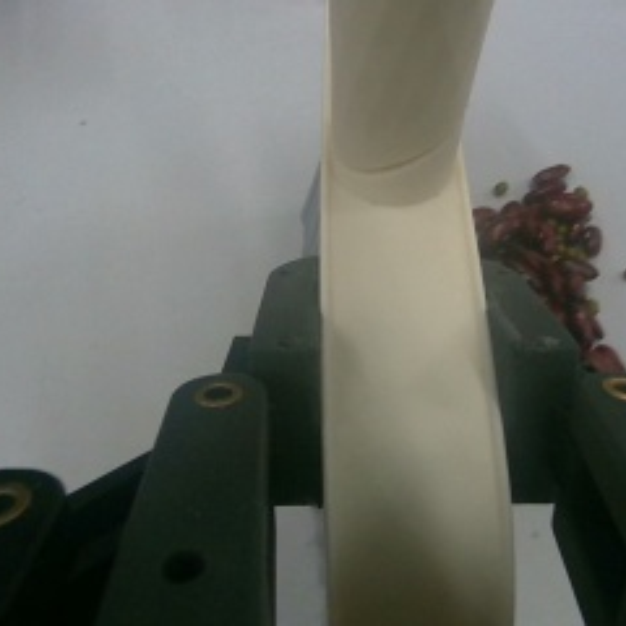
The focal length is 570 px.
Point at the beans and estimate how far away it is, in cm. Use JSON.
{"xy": [554, 256], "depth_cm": 18.9}
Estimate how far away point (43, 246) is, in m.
0.210
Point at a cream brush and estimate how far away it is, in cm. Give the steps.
Position in the image: (410, 340)
Edges: (322, 315), (483, 311)
Apparent span = sqrt((483 - 322)**2 + (315 - 311)**2) = 161 px
Actual span ~ 2.5 cm
Depth = focal length * actual span / apparent span = 570 * 2.5 / 161 = 8.9 cm
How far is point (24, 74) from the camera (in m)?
0.261
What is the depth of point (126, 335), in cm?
18.8
